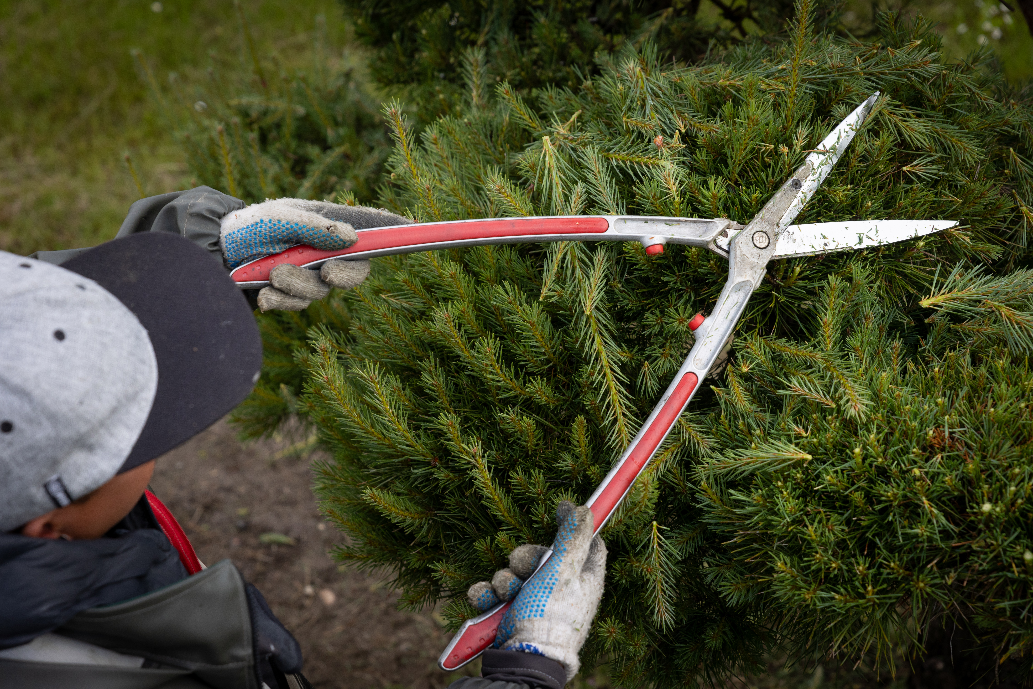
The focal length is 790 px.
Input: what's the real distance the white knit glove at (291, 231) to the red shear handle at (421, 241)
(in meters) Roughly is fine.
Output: 0.11
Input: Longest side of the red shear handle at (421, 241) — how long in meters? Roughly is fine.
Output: 0.29
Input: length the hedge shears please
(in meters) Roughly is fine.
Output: 0.53
